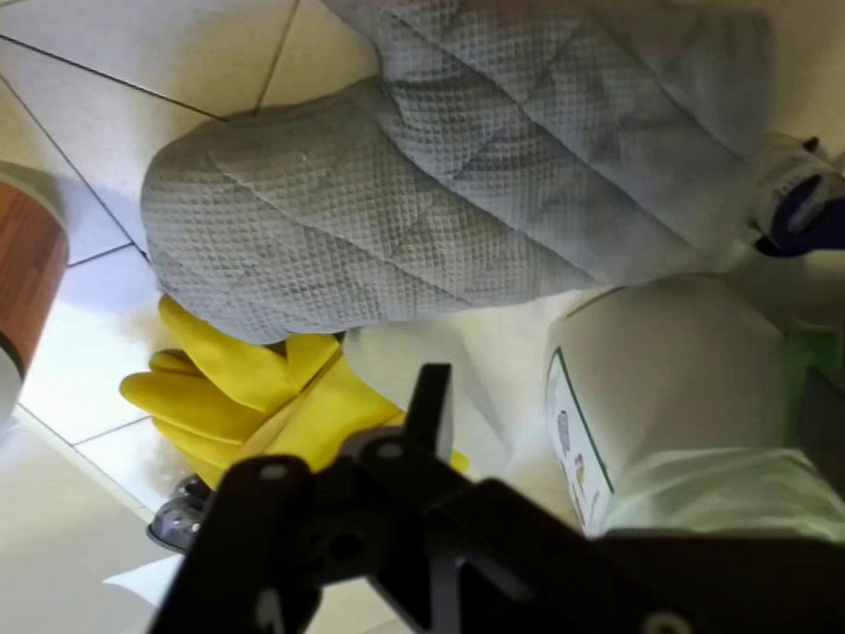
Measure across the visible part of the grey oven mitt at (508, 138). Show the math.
Real size ≈ 30.8 cm
Opposite edges: (143, 194), (767, 99)
Size in the image = √((767 - 143)² + (194 - 99)²) = 631 px
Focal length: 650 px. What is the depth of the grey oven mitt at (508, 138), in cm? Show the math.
Depth = focal length × real size / size in the image = 650 × 30.8 / 631 = 31.7 cm
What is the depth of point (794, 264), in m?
0.476
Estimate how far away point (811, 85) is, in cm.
38.8
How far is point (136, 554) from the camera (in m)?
0.476
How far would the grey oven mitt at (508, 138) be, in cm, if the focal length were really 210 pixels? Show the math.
Depth = focal length × real size / size in the image = 210 × 30.8 / 631 = 10.3 cm
